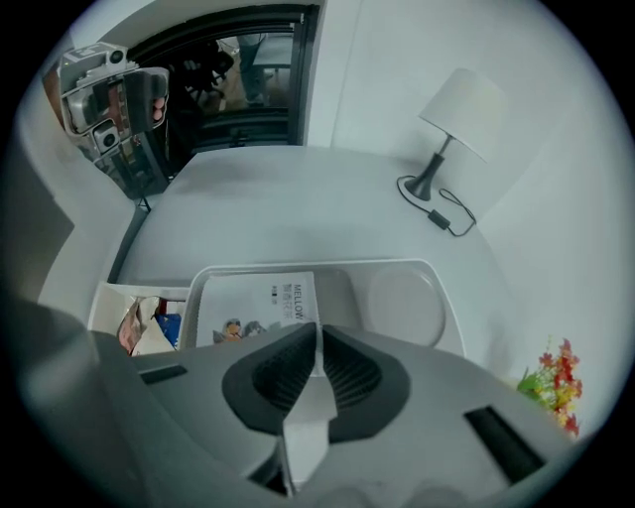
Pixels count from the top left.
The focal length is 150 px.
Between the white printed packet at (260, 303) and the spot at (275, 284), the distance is 0.020 m.
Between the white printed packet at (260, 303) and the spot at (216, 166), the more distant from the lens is the spot at (216, 166).
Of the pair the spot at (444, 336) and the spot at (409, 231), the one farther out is the spot at (409, 231).
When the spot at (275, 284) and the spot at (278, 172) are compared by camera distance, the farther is the spot at (278, 172).
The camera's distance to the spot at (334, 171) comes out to 0.398 m.
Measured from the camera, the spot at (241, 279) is 0.119 m away.
